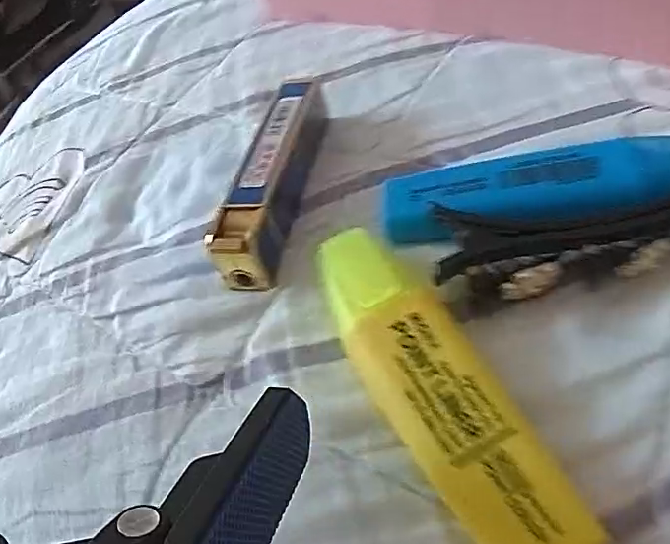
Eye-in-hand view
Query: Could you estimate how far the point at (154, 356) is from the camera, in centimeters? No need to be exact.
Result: 17 cm
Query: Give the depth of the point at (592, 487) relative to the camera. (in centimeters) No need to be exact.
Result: 12 cm
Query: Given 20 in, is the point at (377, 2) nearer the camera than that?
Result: Yes
